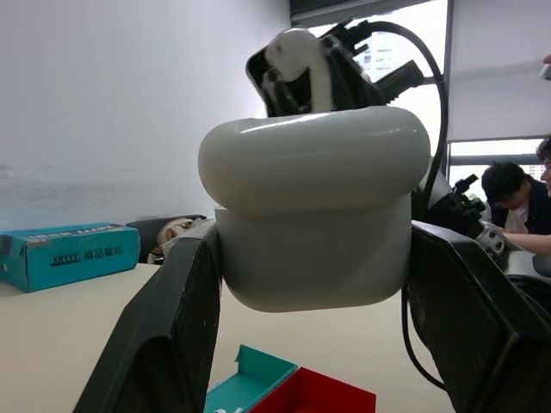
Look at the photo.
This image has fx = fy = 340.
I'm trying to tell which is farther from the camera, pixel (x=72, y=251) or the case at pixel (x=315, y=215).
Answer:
pixel (x=72, y=251)
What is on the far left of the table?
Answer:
It is a teal cardboard box with dark printing on it.
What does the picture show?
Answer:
A black gripper holds a glossy white rounded object above a pale table, with boxes, robotic equipment and people in the background.
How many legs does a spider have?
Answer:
A spider has eight legs.
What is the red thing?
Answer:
An open red box
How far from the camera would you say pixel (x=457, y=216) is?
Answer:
0.274 meters
